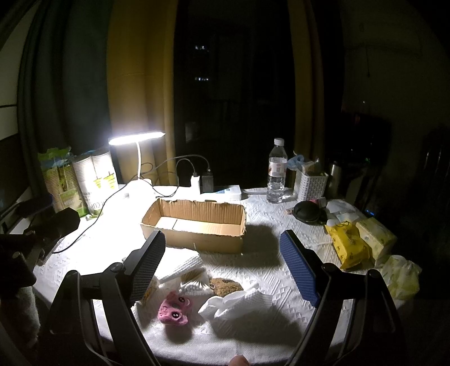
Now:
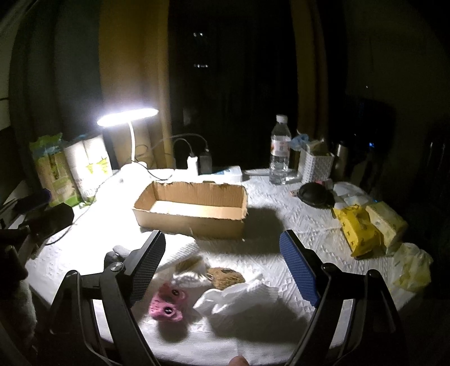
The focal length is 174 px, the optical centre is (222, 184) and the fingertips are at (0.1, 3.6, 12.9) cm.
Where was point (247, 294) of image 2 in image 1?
[244, 301]
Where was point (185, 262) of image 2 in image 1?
[190, 273]
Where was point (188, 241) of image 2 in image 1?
[192, 255]
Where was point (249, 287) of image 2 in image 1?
[247, 294]
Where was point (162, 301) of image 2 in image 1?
[169, 306]
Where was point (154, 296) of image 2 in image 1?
[163, 302]
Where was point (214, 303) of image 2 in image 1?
[216, 309]
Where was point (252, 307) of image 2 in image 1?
[249, 312]
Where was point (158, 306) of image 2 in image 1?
[166, 311]
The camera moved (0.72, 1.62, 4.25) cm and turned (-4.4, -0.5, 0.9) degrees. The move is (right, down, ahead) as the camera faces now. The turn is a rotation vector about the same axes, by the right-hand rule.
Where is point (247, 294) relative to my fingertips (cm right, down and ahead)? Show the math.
Match in image 1: (244, 301)
Lens distortion: too large to triangulate
Depth by eye ≈ 20.9 cm
Right of the camera ≈ 3.5 cm
Down from the camera ≈ 15.5 cm
From the fingertips = (right, down, depth) − fingertips = (3.5, 15.5, 20.9) − (0.1, 3.6, 12.9) = (3.4, 11.9, 8.0) cm
Between the fingers? no
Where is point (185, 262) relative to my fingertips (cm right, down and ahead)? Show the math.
Match in image 1: (190, 273)
Lens distortion: too large to triangulate
Depth by eye ≈ 27.9 cm
Right of the camera ≈ -6.4 cm
Down from the camera ≈ 13.7 cm
From the fingertips = (right, down, depth) − fingertips = (-6.4, 13.7, 27.9) − (0.1, 3.6, 12.9) = (-6.5, 10.1, 15.0) cm
Between the fingers? no
